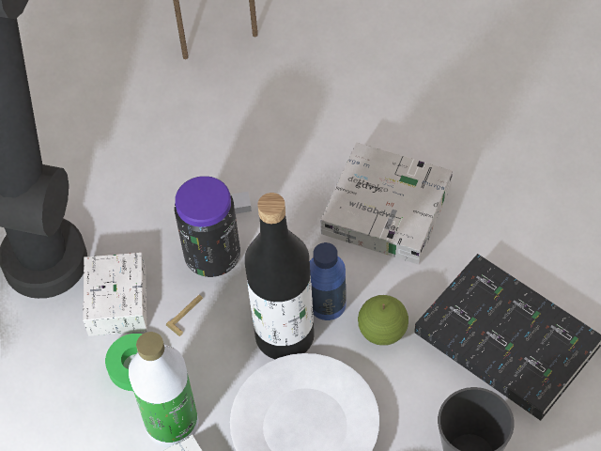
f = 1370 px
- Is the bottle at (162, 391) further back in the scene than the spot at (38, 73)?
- no
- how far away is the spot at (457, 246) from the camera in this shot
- 1.81 meters
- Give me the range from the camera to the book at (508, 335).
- 1.71 meters
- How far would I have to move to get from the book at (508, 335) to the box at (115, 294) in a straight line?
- 0.50 meters
